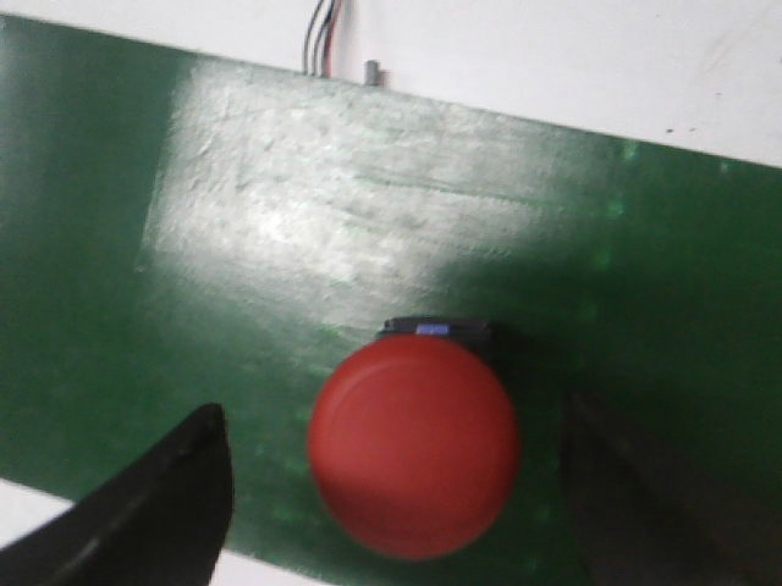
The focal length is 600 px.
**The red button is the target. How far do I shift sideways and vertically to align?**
Aligning the claw with the red button in the tool frame takes 0.2 centimetres to the right and 1.0 centimetres up.

